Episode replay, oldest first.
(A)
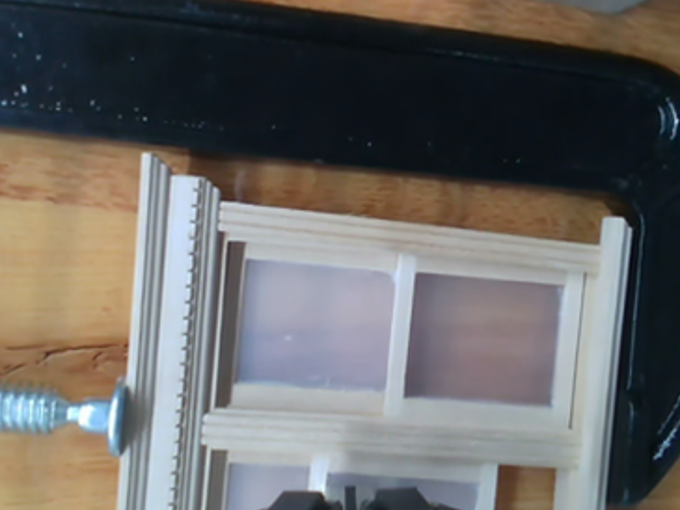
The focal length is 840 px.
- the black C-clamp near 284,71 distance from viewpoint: 0.252 meters
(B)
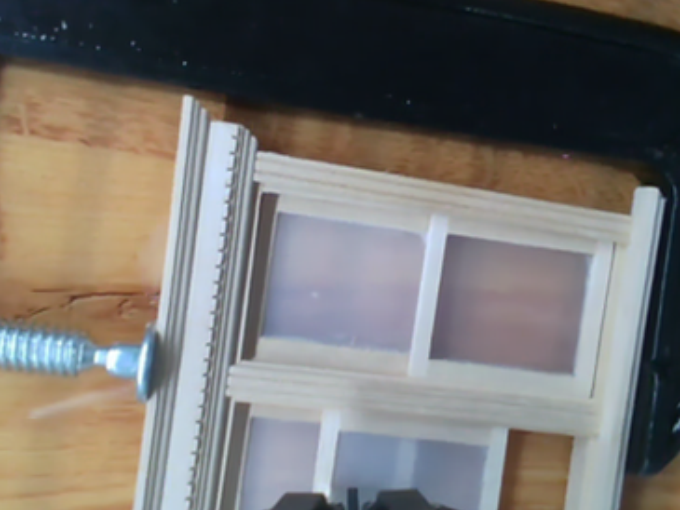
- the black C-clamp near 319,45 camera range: 0.250 meters
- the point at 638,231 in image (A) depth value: 0.261 meters
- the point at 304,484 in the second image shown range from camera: 0.269 meters
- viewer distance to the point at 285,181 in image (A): 0.267 meters
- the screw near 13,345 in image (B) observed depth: 0.235 meters
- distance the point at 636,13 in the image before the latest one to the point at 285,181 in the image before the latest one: 0.126 meters
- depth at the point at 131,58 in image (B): 0.243 meters
